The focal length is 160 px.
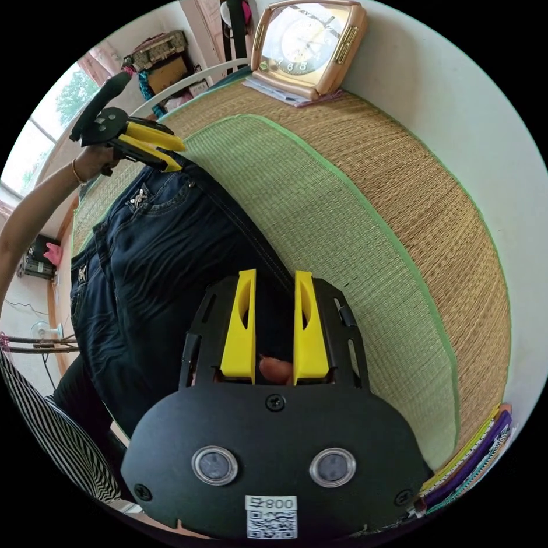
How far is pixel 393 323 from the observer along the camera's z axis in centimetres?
14.5

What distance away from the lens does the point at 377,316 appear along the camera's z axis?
149 millimetres

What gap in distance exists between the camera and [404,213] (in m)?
0.16

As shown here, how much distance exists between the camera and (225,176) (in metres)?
0.20

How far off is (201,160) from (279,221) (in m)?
0.18

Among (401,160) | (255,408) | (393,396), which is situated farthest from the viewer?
(401,160)

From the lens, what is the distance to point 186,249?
0.17m

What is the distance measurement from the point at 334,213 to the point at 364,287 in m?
0.09

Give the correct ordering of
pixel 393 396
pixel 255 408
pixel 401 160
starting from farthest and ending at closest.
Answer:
pixel 401 160, pixel 393 396, pixel 255 408

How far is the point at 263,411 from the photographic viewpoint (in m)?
0.04

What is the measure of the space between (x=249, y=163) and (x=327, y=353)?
242 mm

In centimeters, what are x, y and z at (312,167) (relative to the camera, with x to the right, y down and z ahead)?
(5.0, -14.1, 18.9)

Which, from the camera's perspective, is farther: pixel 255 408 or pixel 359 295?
pixel 359 295

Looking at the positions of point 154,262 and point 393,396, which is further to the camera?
point 154,262

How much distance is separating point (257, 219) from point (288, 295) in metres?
0.09

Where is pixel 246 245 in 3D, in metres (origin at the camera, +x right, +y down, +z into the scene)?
(-0.029, -0.030, 0.171)

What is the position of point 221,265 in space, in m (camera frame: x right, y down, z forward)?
(-0.055, -0.009, 0.168)

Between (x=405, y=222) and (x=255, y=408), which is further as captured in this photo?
(x=405, y=222)

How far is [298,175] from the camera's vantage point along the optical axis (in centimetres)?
18.8

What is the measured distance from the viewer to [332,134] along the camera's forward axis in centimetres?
19.7

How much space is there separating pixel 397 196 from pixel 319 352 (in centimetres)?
22.4

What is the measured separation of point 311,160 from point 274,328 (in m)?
0.22

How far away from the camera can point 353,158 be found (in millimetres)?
186
